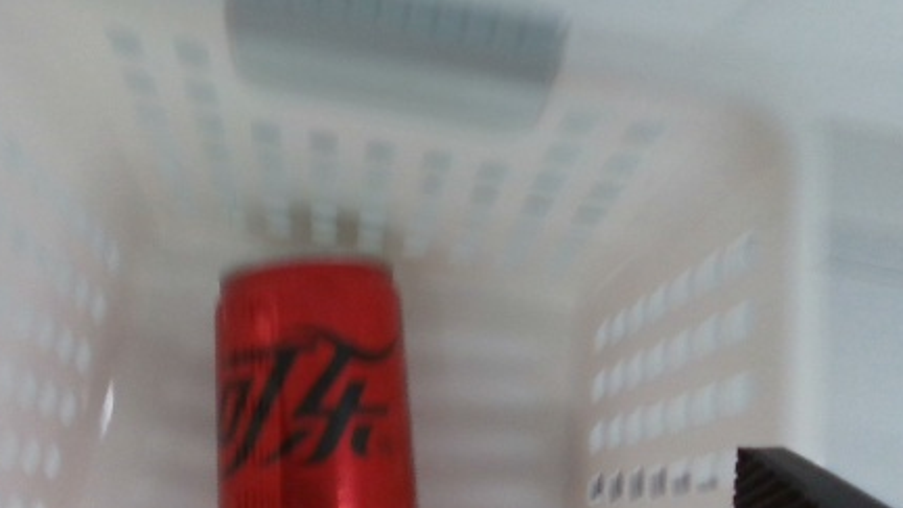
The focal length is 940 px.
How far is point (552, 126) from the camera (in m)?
0.244
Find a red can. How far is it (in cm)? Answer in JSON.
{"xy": [310, 402], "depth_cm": 25.8}
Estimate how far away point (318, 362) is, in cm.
26.0
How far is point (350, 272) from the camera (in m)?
0.269
